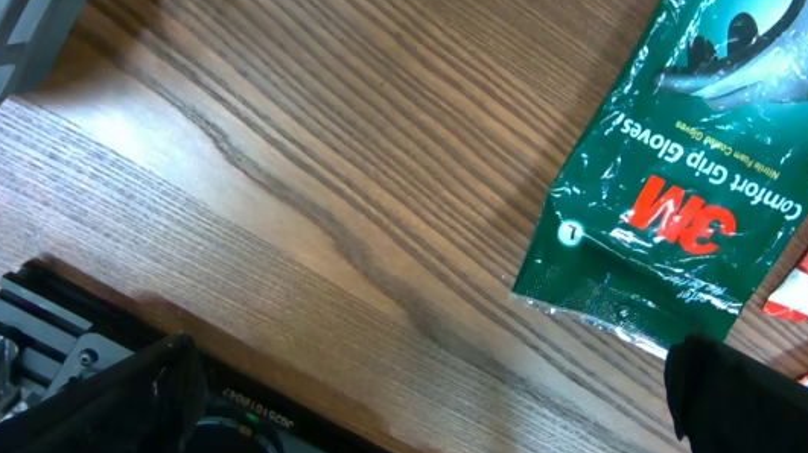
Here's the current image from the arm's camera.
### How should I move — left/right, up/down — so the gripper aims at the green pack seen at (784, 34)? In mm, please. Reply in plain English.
166 mm right and 34 mm up, then it's aligned.

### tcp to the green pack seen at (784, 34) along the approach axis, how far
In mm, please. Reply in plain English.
Roughly 174 mm.

